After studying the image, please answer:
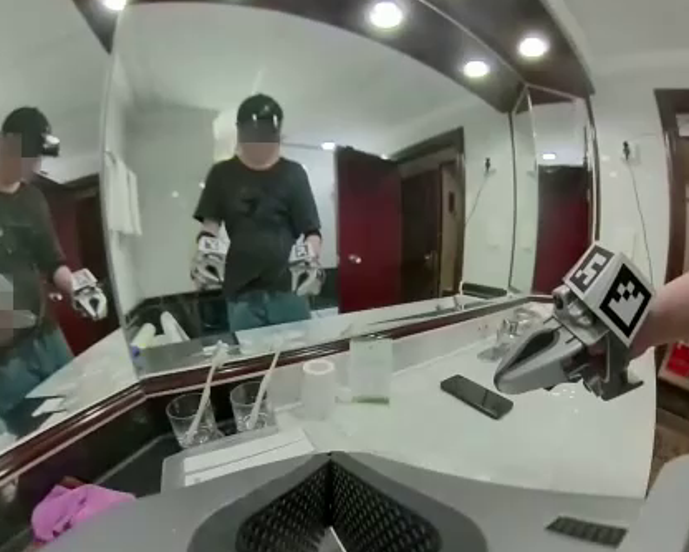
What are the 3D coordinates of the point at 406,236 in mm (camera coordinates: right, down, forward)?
(568, -372, 2312)

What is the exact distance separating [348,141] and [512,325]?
2.087m

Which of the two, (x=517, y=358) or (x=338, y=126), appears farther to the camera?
(x=338, y=126)

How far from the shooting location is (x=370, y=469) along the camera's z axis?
0.260 feet

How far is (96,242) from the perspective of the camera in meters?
0.296

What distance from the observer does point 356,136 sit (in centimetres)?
216.8

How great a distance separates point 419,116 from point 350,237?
43.24 inches

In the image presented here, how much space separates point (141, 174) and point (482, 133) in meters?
2.173

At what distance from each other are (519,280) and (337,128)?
5.796ft

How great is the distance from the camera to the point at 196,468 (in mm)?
243

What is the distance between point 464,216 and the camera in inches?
65.88

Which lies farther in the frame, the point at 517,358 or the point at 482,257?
the point at 482,257

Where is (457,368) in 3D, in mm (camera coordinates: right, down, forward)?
(331, 255, 655)

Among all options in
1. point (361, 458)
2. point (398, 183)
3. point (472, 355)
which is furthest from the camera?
point (398, 183)

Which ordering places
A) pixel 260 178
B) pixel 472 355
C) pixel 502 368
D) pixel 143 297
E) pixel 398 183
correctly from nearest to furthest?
pixel 502 368, pixel 472 355, pixel 260 178, pixel 143 297, pixel 398 183

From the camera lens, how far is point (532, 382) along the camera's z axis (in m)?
0.211

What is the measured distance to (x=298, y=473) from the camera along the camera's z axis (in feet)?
0.251

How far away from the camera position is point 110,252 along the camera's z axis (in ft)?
1.026

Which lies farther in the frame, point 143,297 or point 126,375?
point 143,297

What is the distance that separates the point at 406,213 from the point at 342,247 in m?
0.762

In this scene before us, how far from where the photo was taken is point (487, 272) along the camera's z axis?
1.552 metres

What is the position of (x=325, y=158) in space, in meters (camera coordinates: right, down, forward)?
(-0.156, -1.048, 2.182)

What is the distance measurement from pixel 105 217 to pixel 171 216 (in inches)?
55.92
